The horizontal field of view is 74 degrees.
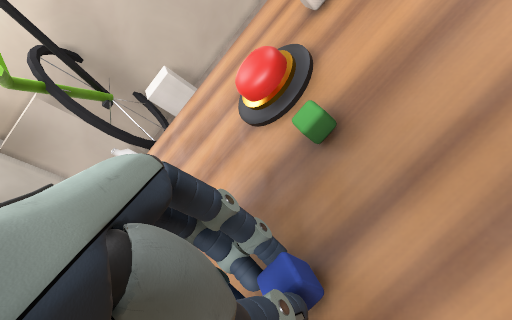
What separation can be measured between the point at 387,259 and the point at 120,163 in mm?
107

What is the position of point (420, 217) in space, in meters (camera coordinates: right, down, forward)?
(0.065, 0.023, 0.135)

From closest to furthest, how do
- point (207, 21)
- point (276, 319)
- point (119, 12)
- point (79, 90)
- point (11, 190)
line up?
point (276, 319) → point (79, 90) → point (11, 190) → point (119, 12) → point (207, 21)

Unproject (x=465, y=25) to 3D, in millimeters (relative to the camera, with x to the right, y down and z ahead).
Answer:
(98, -63, 159)

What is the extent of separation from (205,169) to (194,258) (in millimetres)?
184

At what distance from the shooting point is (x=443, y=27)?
0.549ft

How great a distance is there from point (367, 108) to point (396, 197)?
5.4cm

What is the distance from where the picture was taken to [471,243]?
0.119m

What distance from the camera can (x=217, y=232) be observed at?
158 millimetres

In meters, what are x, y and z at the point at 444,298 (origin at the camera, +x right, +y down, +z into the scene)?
(0.065, 0.048, 0.117)

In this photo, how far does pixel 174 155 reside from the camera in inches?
12.39

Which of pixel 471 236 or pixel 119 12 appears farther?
pixel 119 12

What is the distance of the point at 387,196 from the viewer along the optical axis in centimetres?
14.8

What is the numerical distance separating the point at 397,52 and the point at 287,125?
0.248ft

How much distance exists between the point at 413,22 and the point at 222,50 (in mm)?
2385

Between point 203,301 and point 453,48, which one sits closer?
point 203,301

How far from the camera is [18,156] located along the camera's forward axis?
2.190 metres

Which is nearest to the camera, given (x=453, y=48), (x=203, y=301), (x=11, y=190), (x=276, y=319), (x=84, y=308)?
(x=84, y=308)

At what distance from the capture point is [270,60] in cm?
22.2

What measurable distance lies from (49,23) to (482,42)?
7.843 feet

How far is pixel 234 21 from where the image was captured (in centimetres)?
236.6

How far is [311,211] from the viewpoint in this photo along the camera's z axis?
0.571ft

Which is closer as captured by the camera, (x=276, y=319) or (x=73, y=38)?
(x=276, y=319)
